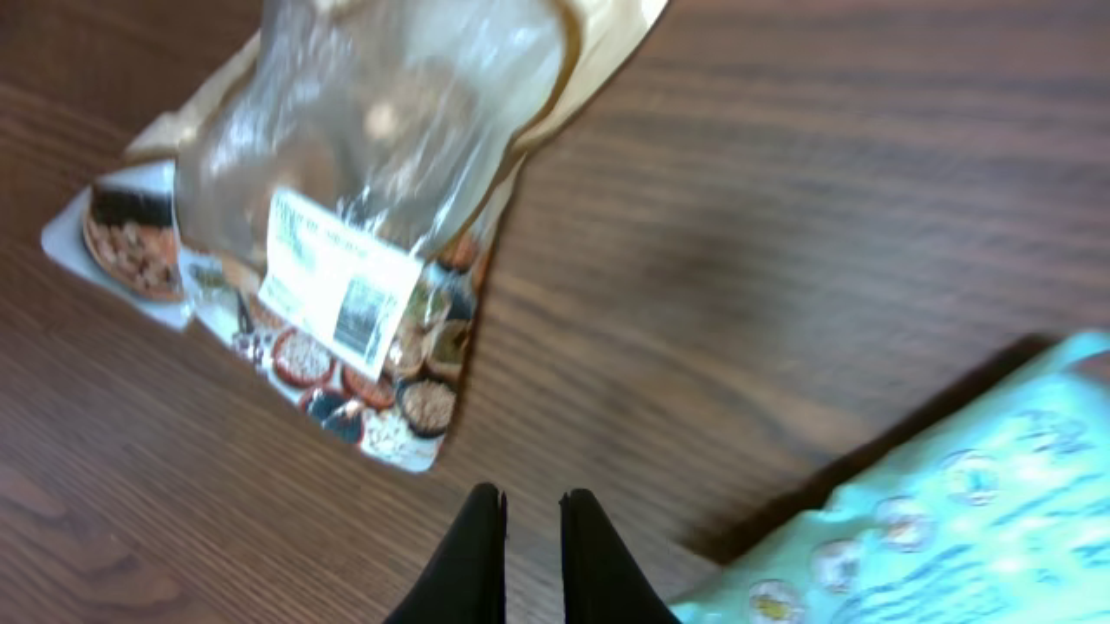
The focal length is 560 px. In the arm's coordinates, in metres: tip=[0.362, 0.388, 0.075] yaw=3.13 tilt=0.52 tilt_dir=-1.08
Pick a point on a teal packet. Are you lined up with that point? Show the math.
Teal packet: pixel (958, 538)
Going straight down, the gripper lands at: (620, 430)
Error right in the image ≈ 0.082 m
Error up in the image ≈ -0.016 m
Image right, in the arm's axes = (cos(yaw), sin(yaw)) = (cos(3.13), sin(3.13)) = (-1.000, 0.012)
Image up, in the arm's axes = (-sin(yaw), cos(yaw)) = (-0.012, -1.000)
Move = error right × image right + error up × image up = 0.082 × (-1.000, 0.012) + (-0.016) × (-0.012, -1.000) = (-0.082, 0.017) m
Goal = tip + move = (0.362, 0.388) + (-0.082, 0.017) = (0.280, 0.405) m
Length of the move = √((-0.082)² + 0.017²) = 0.084 m
Lined up (within 0.02 m)? 0.084 ≥ 0.02, so no
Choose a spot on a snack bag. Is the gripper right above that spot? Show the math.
Snack bag: pixel (344, 148)
Going straight down, the gripper lands at: (620, 430)
Error right in the image ≈ -0.077 m
Error up in the image ≈ 0.083 m
Image right, in the arm's axes = (cos(yaw), sin(yaw)) = (cos(3.13), sin(3.13)) = (-1.000, 0.012)
Image up, in the arm's axes = (-sin(yaw), cos(yaw)) = (-0.012, -1.000)
Move = error right × image right + error up × image up = -0.077 × (-1.000, 0.012) + 0.083 × (-0.012, -1.000) = (0.076, -0.084) m
Goal = tip + move = (0.362, 0.388) + (0.076, -0.084) = (0.438, 0.304) m
Length of the move = √(0.076² + (-0.084)²) = 0.113 m
Lined up (within 0.02 m)? 0.113 ≥ 0.02, so no
